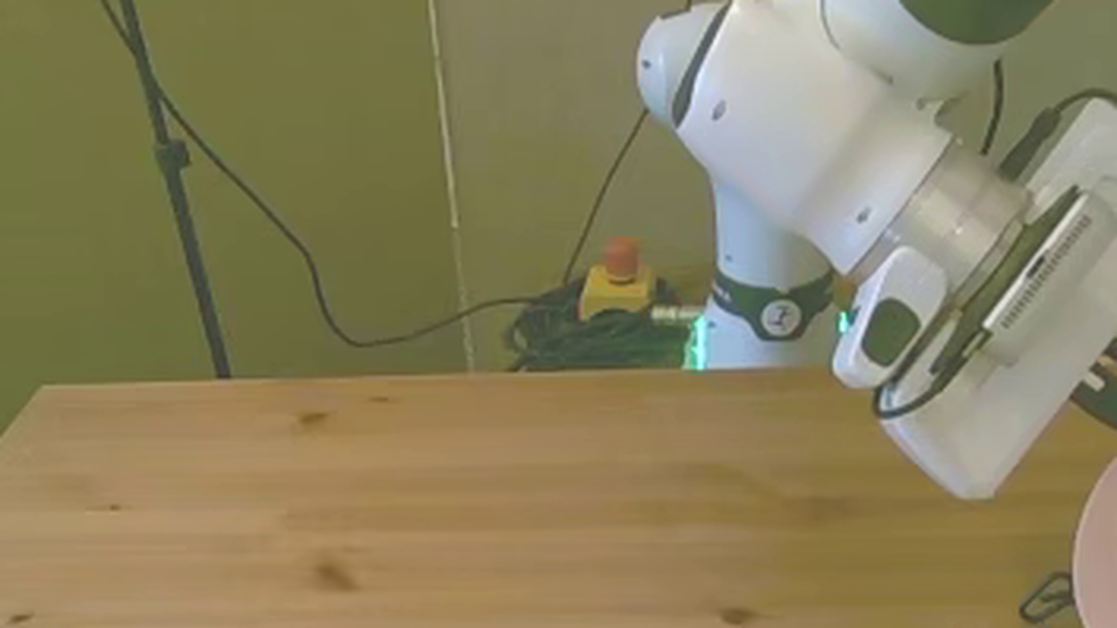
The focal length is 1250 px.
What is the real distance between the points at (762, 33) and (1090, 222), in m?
0.186
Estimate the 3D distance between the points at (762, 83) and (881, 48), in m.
0.067
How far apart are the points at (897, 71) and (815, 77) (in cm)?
5.0
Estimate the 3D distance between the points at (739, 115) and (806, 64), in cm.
4.0
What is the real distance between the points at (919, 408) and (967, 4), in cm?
18.9
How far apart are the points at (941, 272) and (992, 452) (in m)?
0.095
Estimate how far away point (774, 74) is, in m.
0.598
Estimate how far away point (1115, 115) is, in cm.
62.5
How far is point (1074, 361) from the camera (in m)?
0.618
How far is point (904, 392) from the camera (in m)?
0.617
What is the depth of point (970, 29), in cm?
58.1
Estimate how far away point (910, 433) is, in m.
0.620
